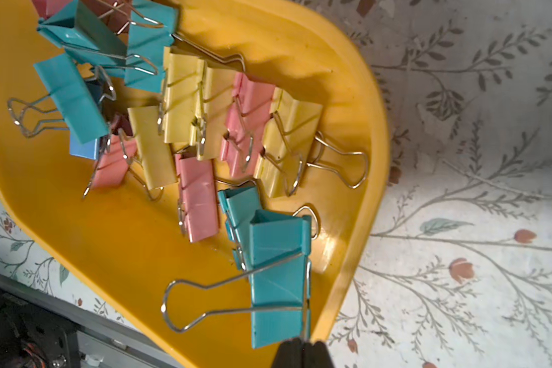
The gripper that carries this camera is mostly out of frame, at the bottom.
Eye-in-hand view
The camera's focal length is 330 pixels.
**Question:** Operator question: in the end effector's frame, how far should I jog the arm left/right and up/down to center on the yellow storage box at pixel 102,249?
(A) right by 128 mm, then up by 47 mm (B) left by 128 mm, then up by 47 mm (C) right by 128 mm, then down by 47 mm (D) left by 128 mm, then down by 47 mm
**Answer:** D

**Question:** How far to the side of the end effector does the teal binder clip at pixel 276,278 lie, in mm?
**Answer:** Left by 15 mm.

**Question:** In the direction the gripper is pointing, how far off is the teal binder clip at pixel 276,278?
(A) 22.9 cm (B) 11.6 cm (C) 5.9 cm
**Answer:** C

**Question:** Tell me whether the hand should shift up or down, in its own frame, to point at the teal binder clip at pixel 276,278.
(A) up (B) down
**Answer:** B

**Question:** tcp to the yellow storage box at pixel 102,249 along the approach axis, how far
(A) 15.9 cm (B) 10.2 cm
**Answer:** B

